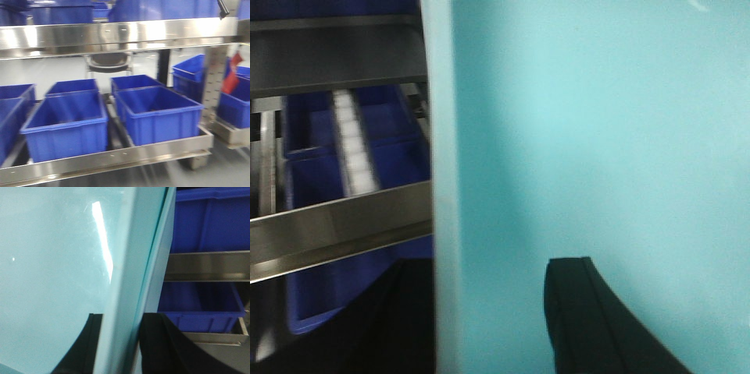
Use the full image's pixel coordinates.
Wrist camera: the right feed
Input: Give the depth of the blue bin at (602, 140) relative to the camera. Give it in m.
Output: 0.189
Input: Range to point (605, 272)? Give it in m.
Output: 0.178
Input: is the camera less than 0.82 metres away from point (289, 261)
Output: Yes.
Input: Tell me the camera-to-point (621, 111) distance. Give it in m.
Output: 0.194
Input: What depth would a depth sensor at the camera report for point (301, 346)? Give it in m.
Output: 0.070
